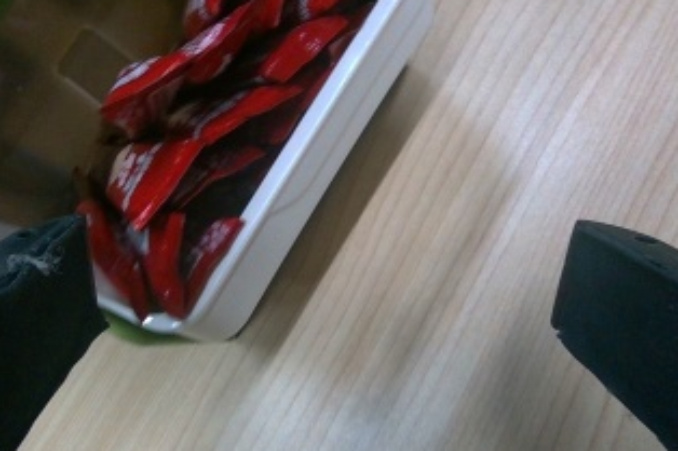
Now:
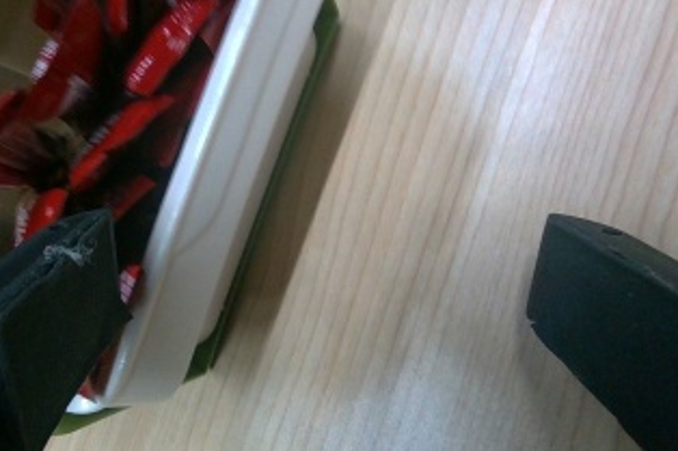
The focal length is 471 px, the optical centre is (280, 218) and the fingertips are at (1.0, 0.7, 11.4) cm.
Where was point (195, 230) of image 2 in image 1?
[289, 198]
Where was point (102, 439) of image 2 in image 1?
[121, 372]
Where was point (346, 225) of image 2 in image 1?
[387, 232]
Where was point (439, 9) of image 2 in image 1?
[497, 72]
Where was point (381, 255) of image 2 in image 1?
[415, 261]
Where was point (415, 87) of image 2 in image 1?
[467, 130]
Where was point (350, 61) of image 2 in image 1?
[412, 98]
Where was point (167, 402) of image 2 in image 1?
[185, 363]
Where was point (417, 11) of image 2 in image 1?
[478, 69]
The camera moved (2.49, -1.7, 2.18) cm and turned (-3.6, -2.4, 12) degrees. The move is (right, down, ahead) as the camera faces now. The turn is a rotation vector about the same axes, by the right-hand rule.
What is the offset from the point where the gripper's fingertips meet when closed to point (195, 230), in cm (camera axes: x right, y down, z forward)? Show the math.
In image 1: (289, 198)
Lens distortion: small
Without the rotation = (289, 198) rotated by (3.6, 2.4, -12) degrees = (301, 165)
Shift in x = 301 − 195 = 106 px
Pixels from centre = 301 − 280 = 21 px
Depth = (focal length × move right − pixels from centre × move ahead) / shift = (471 × 2.49 − 21 × 2.18) / 106 = (1172.79 − 45.78) / 106 = 1127.01 / 106 = 10.6 cm
Right of the camera = (x − centre x) × depth / focal length = (195 − 280) × 10.6 / 471 = -1.9 cm
Down from the camera = (y − centre y) × depth / focal length = (230 − 218) × 10.6 / 471 = 0.3 cm
Offset = (right, down, depth) − fingertips = (-1.9, 0.3, 10.6) − (1.0, 0.7, 11.4) = (-2.9, -0.4, -0.8) cm
Would the fingertips close on that exact spot? maybe
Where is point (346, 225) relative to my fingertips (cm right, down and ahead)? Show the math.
In image 1: (387, 232)
Lens distortion: small
Without the rotation = (387, 232) rotated by (3.6, 2.4, -12) degrees = (405, 178)
Shift in x = 405 − 346 = 59 px
Pixels from centre = 405 − 280 = 125 px
Depth = (focal length × move right − pixels from centre × move ahead) / shift = (471 × 2.49 − 125 × 2.18) / 59 = (1172.79 − 272.5) / 59 = 900.29 / 59 = 15.3 cm
Right of the camera = (x − centre x) × depth / focal length = (346 − 280) × 15.3 / 471 = 2.1 cm
Down from the camera = (y − centre y) × depth / focal length = (225 − 218) × 15.3 / 471 = 0.2 cm
Offset = (right, down, depth) − fingertips = (2.1, 0.2, 15.3) − (1.0, 0.7, 11.4) = (1.1, -0.5, 3.9) cm
Would the fingertips close on that exact spot? no
